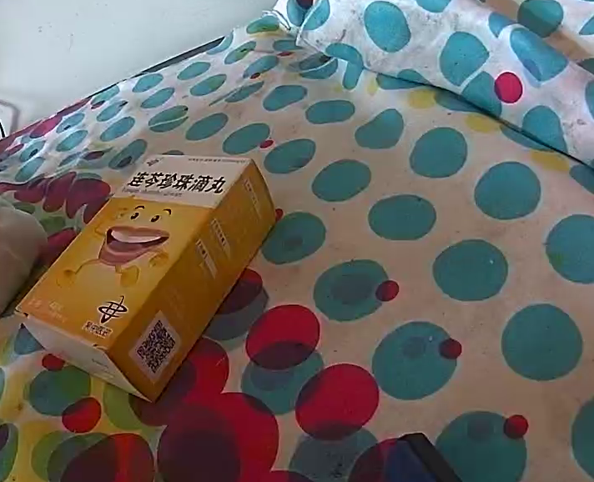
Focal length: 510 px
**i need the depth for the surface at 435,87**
I'd estimate 8.6 inches.

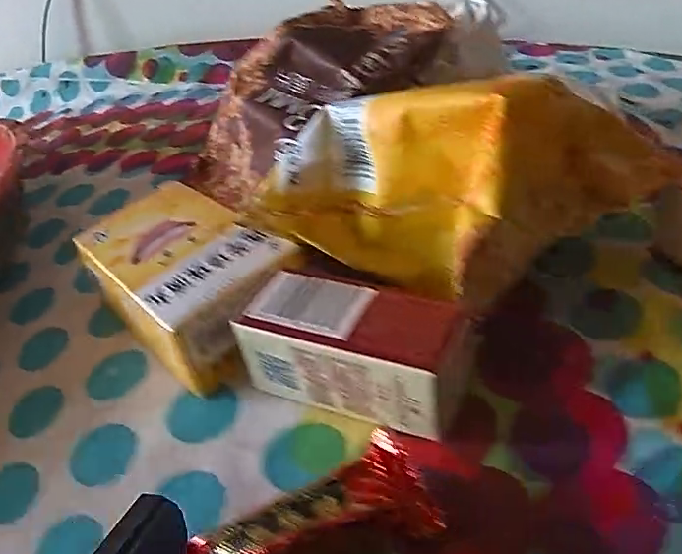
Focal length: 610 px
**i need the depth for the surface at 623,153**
I'd estimate 6.8 inches.

